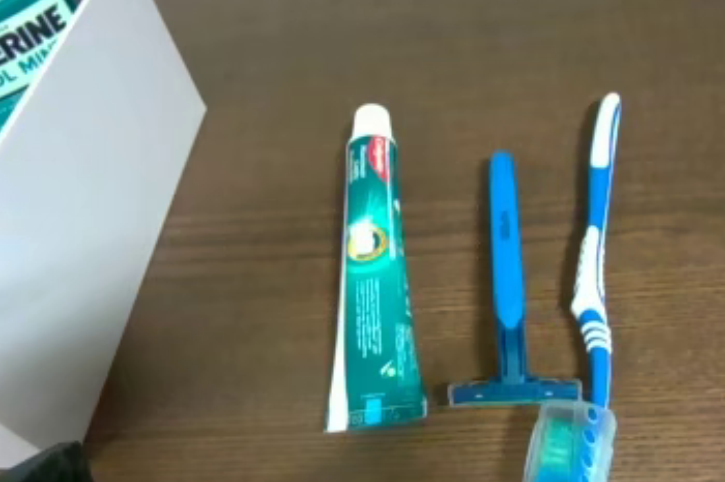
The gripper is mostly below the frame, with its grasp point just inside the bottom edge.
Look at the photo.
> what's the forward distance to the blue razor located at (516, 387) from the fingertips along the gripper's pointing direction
~11.1 centimetres
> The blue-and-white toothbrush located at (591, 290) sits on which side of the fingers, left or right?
Right
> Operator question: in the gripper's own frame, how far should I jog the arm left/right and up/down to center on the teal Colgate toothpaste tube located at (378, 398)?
1.3 centimetres to the left; 7.1 centimetres down
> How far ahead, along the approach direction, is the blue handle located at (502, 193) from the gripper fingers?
~18.1 centimetres
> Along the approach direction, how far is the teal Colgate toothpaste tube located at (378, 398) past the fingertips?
~10.8 centimetres
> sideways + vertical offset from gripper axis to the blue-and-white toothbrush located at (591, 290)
6.1 centimetres to the right; 4.6 centimetres down
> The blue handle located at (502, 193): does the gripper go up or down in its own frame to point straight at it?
Down
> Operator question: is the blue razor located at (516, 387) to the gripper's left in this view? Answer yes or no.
No
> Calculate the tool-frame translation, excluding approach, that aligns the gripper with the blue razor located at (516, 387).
3.3 centimetres to the right; 6.9 centimetres down
